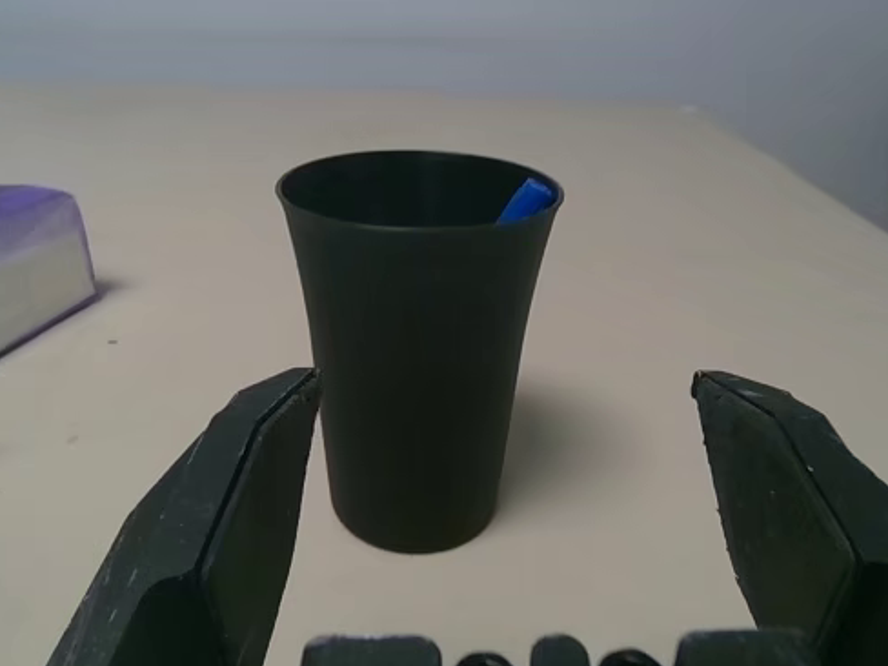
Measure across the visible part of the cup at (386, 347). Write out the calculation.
Real size ~ 13.0 cm
Edge pixels: (347, 527), (429, 152)
Size in pixels = sqrt((429 - 347)**2 + (527 - 152)**2) = 384 px
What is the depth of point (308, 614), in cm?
21.0
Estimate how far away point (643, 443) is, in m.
0.293
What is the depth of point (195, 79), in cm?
141.6
